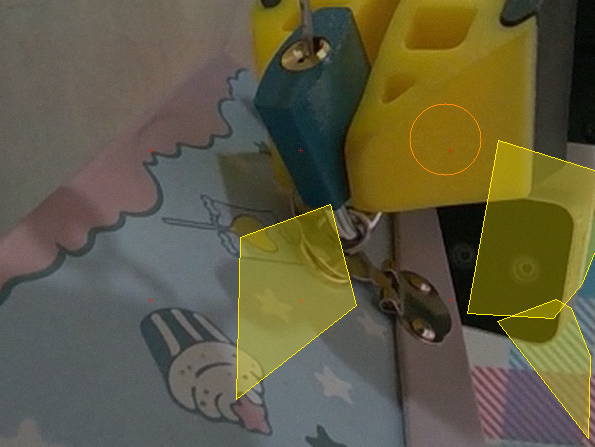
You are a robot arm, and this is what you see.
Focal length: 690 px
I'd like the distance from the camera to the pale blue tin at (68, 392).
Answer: 0.075 metres.
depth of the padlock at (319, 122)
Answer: 0.105 metres.
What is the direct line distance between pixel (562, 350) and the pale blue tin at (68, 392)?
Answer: 0.744 metres.
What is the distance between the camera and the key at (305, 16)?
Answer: 0.108 metres.
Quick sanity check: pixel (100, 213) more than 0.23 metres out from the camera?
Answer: Nope.
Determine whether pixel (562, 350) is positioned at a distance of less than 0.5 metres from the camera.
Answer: Nope.
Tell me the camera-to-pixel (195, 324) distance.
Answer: 0.094 metres.
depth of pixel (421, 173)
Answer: 0.115 metres.
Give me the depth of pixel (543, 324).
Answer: 0.187 metres.
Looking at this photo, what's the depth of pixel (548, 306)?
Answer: 0.185 metres.
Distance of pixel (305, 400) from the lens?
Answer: 0.093 metres.
